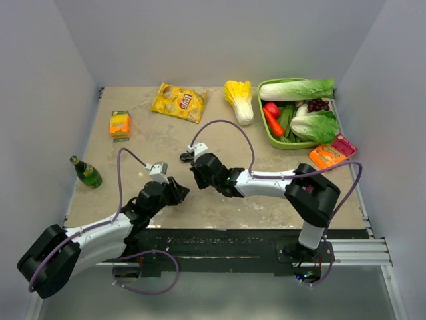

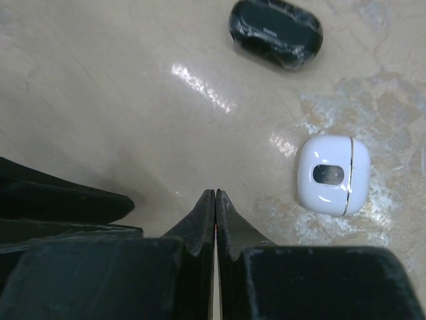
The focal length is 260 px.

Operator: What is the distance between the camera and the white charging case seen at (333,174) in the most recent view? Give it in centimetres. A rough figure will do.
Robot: 17 cm
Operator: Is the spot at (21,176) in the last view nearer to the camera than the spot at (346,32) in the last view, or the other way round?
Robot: the spot at (21,176) in the last view
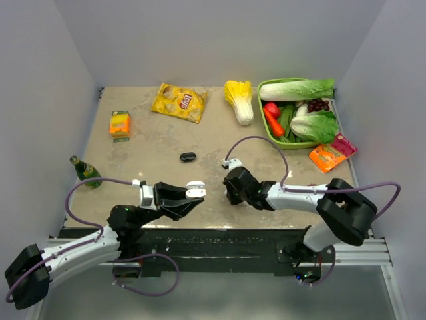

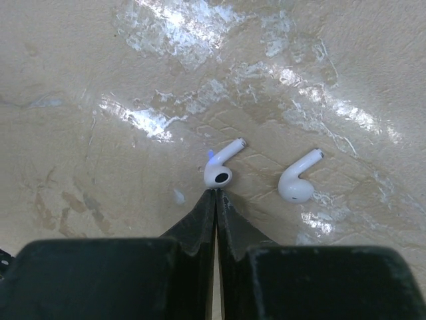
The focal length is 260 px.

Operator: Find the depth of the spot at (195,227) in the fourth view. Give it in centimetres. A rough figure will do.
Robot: 9 cm
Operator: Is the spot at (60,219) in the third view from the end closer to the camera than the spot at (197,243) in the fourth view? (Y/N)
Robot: N
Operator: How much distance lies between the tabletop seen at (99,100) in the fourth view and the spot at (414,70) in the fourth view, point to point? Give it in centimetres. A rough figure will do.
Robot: 17 cm
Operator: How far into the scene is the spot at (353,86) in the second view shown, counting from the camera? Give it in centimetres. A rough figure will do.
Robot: 19 cm
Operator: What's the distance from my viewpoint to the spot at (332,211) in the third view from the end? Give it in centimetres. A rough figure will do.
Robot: 17 cm
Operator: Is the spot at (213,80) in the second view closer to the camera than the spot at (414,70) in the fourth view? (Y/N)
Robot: N
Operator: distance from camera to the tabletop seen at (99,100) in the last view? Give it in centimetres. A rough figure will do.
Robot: 15 cm
